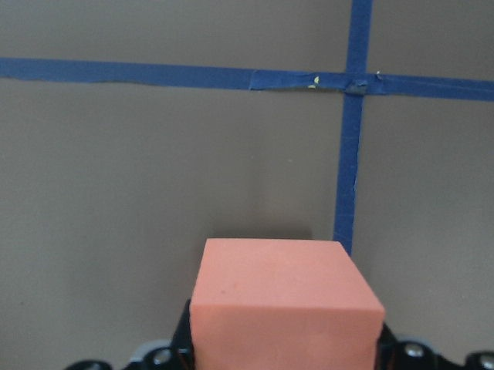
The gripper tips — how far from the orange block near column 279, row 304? 45 mm
